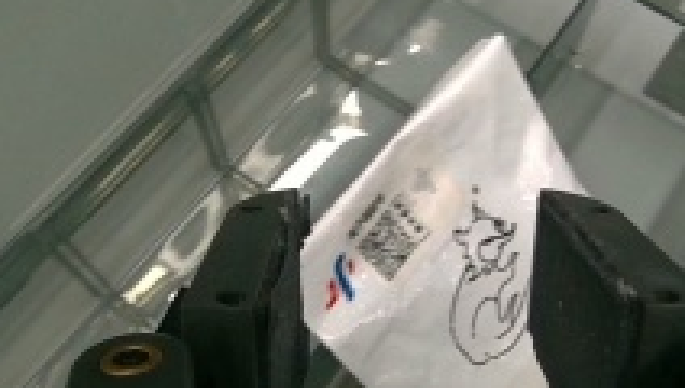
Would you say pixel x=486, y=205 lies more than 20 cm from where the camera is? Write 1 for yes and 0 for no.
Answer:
0
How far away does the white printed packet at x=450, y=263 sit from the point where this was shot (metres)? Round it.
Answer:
0.15 m
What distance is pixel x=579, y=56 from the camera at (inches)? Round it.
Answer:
9 in
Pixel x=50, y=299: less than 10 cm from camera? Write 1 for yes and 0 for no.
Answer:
0
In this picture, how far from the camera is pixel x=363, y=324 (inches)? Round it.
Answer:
6 in
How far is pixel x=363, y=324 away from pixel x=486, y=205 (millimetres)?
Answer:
41 mm
